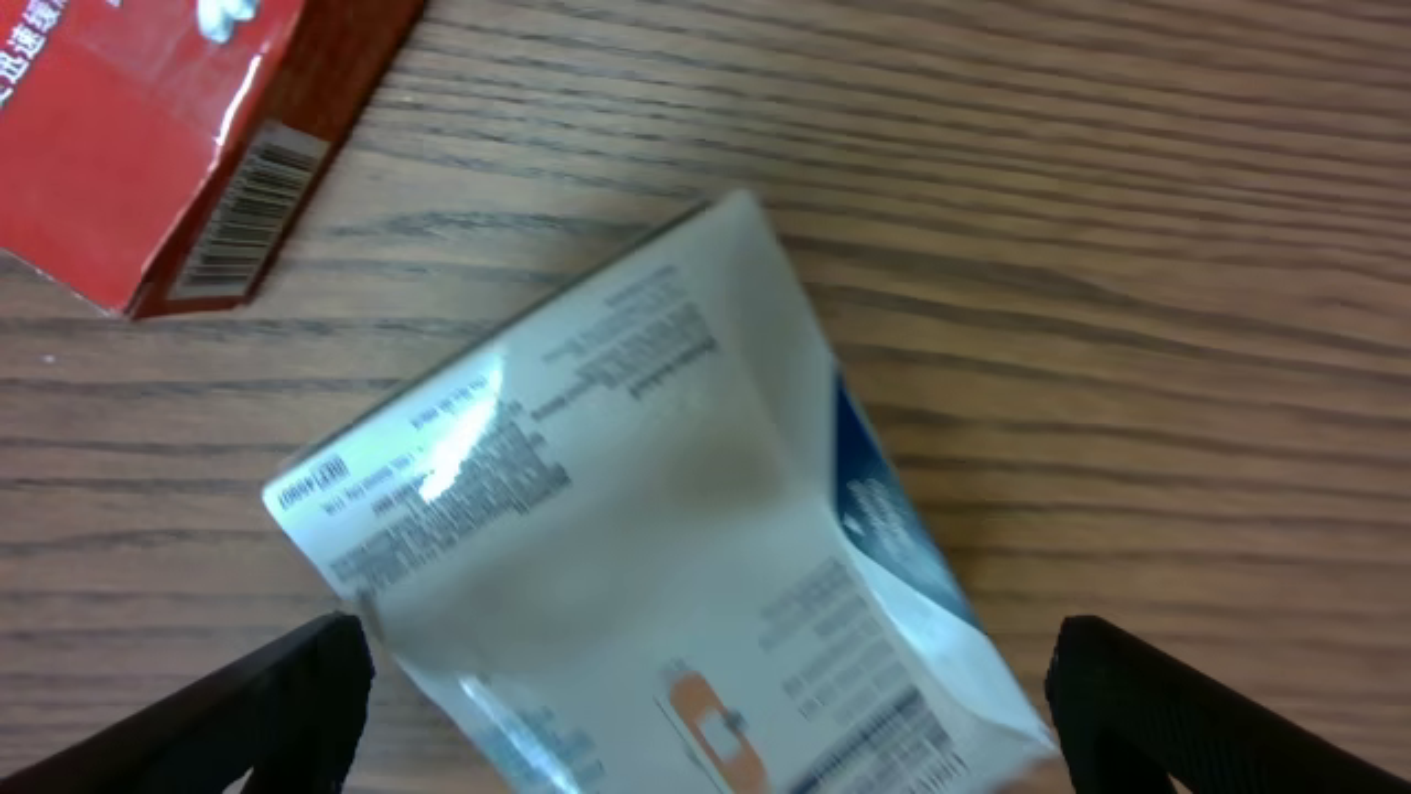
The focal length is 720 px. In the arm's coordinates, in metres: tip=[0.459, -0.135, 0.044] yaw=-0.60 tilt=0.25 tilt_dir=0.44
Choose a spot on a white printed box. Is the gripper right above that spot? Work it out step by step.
White printed box: pixel (640, 508)
Where the gripper would land: (687, 610)
Gap right in the image ~ -0.007 m
Gap up in the image ~ 0.017 m
Image right, in the arm's axes = (cos(yaw), sin(yaw)) = (cos(-0.60), sin(-0.60)) = (0.825, -0.565)
Image up, in the arm's axes = (-sin(yaw), cos(yaw)) = (0.565, 0.825)
Move = gap right * image right + gap up * image up = -0.007 * (0.825, -0.565) + 0.017 * (0.565, 0.825) = (0.004, 0.018) m
Goal = tip + move = (0.459, -0.135) + (0.004, 0.018) = (0.463, -0.117) m
Distance to move = sqrt(0.004**2 + 0.018**2) = 0.018 m
Lined up (within 0.02 m)? 0.018 < 0.02, so yes
